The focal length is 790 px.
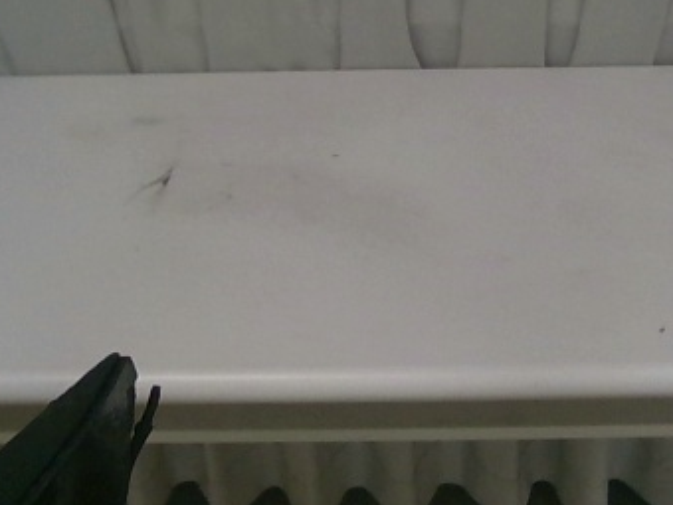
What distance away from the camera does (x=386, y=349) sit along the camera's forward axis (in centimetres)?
47.4

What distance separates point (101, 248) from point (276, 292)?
0.14 metres

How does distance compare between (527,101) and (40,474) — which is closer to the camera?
(40,474)

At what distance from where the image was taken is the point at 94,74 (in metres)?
0.77

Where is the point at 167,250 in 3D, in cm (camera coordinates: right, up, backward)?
(-11.7, 0.2, -55.4)

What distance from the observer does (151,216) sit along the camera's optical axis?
0.58 m

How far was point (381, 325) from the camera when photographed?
0.49 metres

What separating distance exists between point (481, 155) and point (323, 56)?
0.20 meters

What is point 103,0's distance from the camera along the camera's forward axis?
28.56 inches

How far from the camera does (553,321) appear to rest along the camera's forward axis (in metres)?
0.49

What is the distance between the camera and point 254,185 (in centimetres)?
61.9

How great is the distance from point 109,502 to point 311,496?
897mm

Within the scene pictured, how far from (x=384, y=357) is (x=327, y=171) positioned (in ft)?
0.68

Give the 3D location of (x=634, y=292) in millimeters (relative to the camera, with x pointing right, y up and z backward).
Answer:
(192, -25, -506)

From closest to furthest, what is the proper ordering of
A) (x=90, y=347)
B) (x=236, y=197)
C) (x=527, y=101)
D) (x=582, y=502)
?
(x=90, y=347) → (x=236, y=197) → (x=527, y=101) → (x=582, y=502)

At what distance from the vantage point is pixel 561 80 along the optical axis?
2.461 feet

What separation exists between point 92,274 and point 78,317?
0.04m

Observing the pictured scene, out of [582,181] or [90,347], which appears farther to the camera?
[582,181]

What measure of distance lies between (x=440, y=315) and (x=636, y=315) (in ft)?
0.40

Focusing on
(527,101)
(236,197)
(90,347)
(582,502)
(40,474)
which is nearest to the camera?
(40,474)

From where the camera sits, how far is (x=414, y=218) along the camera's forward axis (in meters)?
0.57

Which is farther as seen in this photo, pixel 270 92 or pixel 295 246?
pixel 270 92

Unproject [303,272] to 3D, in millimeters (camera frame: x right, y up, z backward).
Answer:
(-22, -13, -532)
